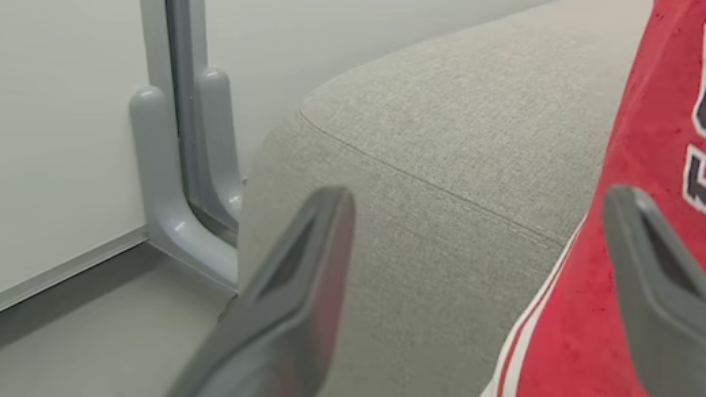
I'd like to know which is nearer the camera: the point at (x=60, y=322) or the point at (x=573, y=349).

The point at (x=573, y=349)

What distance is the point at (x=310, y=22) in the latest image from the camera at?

85.4 centimeters

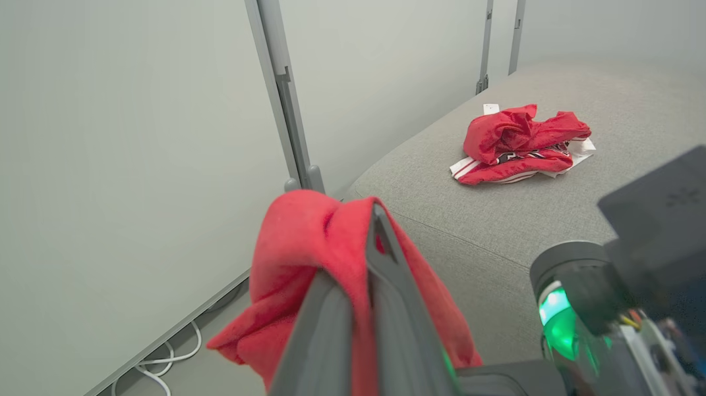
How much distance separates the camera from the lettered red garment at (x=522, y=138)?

43.6 centimeters

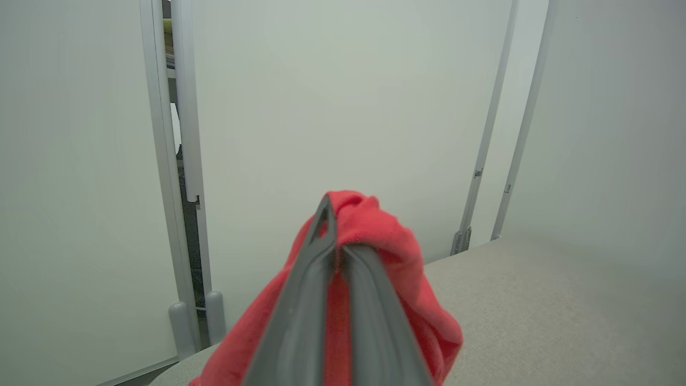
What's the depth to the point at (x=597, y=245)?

75.1 centimeters

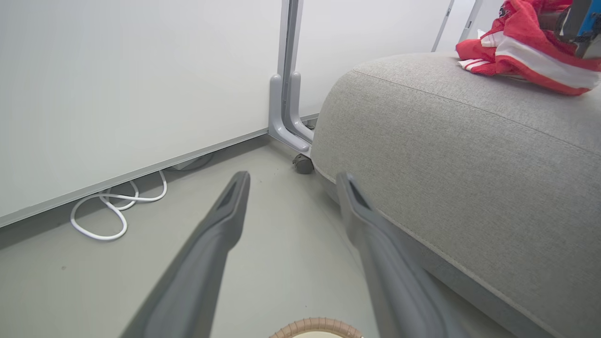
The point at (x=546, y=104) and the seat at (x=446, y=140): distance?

12.4 centimeters

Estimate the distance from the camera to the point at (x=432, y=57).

42.3 centimeters

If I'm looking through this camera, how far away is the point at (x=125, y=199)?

51.1 centimeters

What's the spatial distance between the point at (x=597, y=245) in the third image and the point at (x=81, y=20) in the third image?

130.2 centimeters

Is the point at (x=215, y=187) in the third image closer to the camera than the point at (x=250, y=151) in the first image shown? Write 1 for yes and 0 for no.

1

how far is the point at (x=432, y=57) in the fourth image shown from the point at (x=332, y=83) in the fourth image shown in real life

45.3 centimeters

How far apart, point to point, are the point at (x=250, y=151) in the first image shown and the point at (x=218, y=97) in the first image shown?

10.4 centimeters

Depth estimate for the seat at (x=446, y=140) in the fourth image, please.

30.2 centimeters

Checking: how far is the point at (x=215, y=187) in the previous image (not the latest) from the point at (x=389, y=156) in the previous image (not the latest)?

49.3 centimeters

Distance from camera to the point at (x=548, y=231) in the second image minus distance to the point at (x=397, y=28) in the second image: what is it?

-53.3 centimeters

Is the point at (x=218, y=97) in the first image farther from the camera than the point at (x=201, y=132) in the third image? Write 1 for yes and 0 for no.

1

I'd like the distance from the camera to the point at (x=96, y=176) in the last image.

43.7 centimeters

